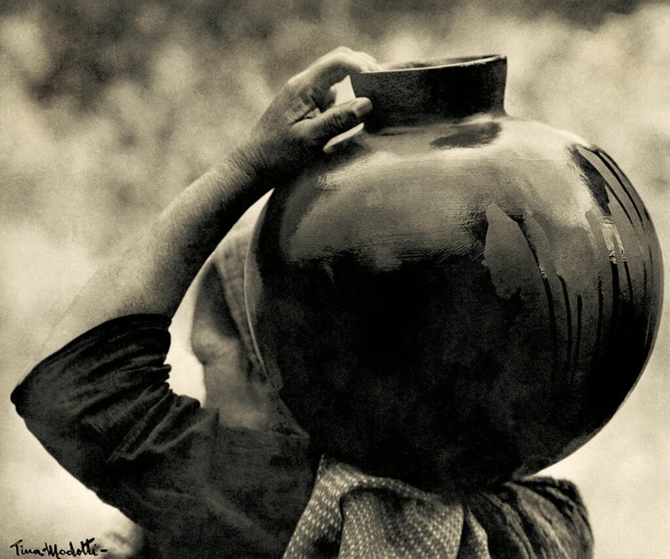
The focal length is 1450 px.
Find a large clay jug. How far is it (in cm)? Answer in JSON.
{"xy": [452, 287], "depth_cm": 111.9}
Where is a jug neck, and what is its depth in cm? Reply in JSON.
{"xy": [433, 91], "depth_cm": 119.4}
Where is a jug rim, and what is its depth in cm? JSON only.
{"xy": [438, 63], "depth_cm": 124.3}
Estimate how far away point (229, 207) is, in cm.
126.7
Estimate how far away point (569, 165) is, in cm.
117.4
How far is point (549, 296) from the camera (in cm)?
112.9
